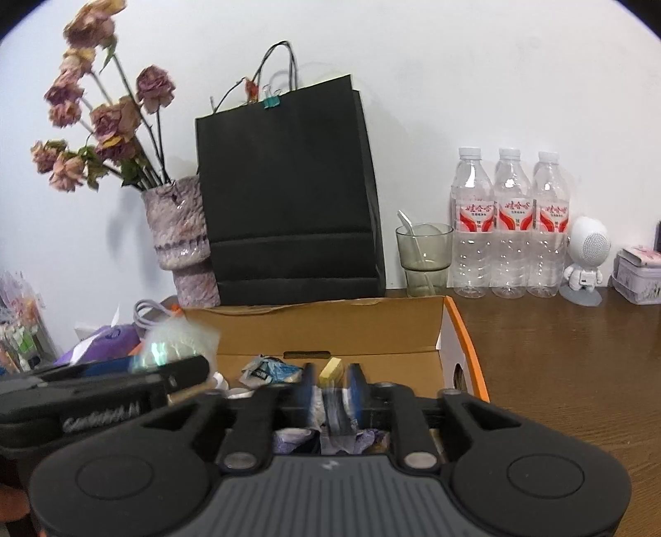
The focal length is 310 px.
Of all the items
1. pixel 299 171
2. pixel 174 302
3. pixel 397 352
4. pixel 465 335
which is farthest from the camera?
pixel 174 302

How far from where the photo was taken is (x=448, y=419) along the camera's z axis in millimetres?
78

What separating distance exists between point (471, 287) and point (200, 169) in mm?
448

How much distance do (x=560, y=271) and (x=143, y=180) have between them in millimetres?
700

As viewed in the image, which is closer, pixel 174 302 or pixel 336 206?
pixel 336 206

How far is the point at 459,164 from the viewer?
15.43 inches

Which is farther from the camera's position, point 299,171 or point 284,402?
point 299,171

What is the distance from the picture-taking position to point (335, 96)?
12.24 inches

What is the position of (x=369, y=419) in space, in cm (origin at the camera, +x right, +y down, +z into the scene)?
(1.2, 3.8, 8.9)

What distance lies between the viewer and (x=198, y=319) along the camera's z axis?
0.371 m

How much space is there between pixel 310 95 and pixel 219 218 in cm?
21.9

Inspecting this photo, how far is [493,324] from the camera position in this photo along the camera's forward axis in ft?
1.200

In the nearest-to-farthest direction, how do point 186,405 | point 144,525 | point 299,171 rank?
point 144,525 → point 186,405 → point 299,171

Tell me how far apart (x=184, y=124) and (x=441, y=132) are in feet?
1.544

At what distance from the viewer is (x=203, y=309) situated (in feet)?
1.192

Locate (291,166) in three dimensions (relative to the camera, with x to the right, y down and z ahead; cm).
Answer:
(-5.1, -16.9, 37.2)

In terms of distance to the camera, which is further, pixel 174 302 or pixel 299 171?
pixel 174 302

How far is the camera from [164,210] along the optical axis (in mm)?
433

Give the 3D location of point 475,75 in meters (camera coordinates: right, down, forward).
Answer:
(0.216, -0.332, 0.334)

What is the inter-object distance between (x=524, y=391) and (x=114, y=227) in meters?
0.907

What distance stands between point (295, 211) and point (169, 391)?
0.314 m

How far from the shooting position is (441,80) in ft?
1.160

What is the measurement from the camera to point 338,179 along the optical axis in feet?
1.170
